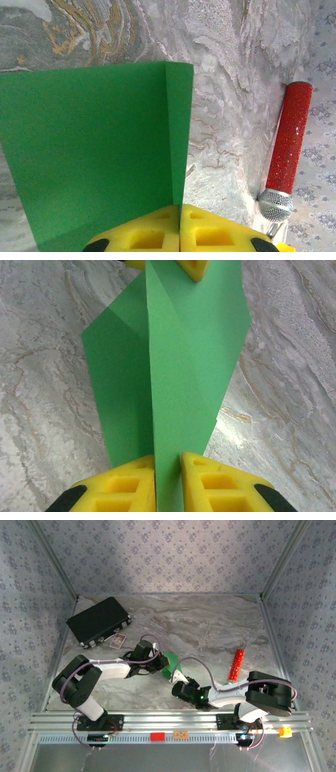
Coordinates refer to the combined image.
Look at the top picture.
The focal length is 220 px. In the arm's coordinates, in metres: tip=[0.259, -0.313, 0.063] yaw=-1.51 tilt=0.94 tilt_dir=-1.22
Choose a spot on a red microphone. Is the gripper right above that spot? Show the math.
Red microphone: at (287, 145)
Where the gripper would land: (116, 189)
Offset right in the image ≈ 0.303 m
Offset up in the image ≈ -0.037 m (as if seen from straight overhead; perspective puts the point's pixel above the landing spot)
Image right, in the arm's axes = (cos(yaw), sin(yaw)) = (cos(-1.51), sin(-1.51)) = (0.061, -0.998)
Image up, in the arm's axes = (-sin(yaw), cos(yaw)) = (0.998, 0.061)
Move = offset right * image right + offset up * image up = 0.303 * (0.061, -0.998) + (-0.037) * (0.998, 0.061) = (-0.018, -0.305) m
New position = tip + move = (0.259, -0.313) + (-0.018, -0.305) = (0.241, -0.618) m
Length of the move = sqrt((-0.018)^2 + (-0.305)^2) = 0.306 m
Lined up (within 0.02 m)? 0.306 >= 0.02, so no
